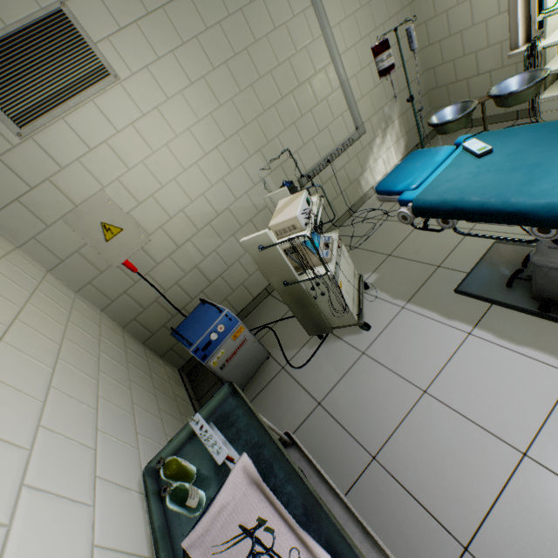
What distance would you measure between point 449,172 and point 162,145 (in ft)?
7.23

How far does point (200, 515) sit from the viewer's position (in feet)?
3.25

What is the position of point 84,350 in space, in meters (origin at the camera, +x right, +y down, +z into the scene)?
(-1.19, 0.43, 1.70)

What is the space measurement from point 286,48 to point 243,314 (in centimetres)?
274

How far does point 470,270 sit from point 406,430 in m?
1.29

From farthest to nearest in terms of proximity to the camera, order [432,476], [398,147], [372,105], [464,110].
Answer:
1. [398,147]
2. [372,105]
3. [464,110]
4. [432,476]

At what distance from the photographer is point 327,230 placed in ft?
11.6

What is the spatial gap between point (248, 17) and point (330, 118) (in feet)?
3.94

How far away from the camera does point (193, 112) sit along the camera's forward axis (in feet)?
8.02

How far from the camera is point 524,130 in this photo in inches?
63.3

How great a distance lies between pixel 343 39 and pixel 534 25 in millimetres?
1896

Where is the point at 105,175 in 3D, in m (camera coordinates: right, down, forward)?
(-1.40, -0.83, 2.24)

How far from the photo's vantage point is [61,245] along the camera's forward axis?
2213 mm

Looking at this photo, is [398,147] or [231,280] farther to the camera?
[398,147]

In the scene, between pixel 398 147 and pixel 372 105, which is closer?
pixel 372 105

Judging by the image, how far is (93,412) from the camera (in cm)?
132

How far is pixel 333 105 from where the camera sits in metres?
3.14

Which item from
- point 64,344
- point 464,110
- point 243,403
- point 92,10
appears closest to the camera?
point 243,403

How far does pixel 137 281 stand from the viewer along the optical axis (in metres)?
2.57

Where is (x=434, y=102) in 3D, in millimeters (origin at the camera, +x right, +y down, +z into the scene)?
(2169, -2461, 3889)

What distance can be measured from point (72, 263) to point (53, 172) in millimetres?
701

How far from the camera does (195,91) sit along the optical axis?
2410mm

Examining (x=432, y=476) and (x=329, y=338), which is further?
(x=329, y=338)
